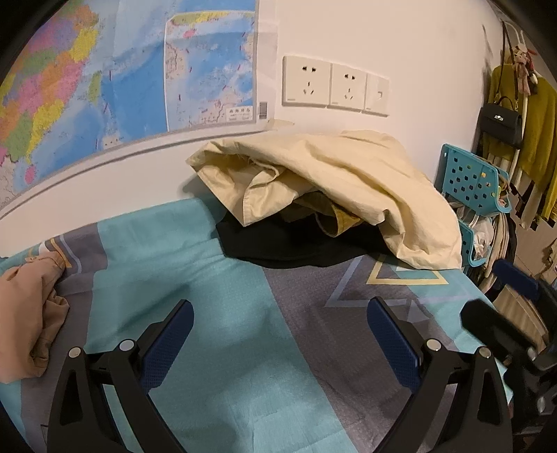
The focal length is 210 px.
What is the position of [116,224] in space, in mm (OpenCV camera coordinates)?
(-262, -22, 270)

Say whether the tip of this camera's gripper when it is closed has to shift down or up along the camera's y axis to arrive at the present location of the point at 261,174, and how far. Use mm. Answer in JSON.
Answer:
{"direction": "up", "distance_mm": 99}

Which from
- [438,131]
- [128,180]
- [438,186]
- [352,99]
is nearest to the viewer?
[128,180]

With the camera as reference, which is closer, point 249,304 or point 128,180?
point 249,304

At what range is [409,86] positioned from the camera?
331mm

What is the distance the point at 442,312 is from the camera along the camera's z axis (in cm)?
19.8

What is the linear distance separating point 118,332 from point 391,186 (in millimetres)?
362

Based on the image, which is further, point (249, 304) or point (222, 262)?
point (222, 262)

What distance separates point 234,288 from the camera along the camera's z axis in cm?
23.5

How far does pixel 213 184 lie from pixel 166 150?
0.328ft

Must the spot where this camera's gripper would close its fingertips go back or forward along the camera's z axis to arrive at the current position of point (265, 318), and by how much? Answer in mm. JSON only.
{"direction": "forward", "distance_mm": 77}

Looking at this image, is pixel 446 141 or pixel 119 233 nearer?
pixel 119 233

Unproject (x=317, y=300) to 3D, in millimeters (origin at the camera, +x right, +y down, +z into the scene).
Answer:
(41, 68, 225)

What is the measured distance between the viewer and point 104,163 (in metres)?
0.221

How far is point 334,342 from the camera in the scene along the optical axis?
0.608ft

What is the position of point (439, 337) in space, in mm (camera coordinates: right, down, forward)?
(184, 114, 177)

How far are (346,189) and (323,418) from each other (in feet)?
0.704

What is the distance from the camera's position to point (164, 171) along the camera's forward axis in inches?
10.86

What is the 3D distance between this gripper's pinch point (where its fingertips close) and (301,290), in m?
0.111

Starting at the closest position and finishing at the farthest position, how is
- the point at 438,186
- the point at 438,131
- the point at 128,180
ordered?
the point at 128,180, the point at 438,131, the point at 438,186

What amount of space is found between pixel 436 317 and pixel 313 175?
0.724 ft

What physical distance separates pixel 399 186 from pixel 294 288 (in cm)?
18.8

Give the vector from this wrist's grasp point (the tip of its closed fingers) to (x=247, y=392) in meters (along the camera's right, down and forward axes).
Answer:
(-0.027, 0.094, 0.015)

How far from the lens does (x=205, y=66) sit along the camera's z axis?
8.17 inches

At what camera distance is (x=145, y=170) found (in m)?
0.260

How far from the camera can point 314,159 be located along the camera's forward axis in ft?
0.719

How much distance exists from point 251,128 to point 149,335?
303 millimetres
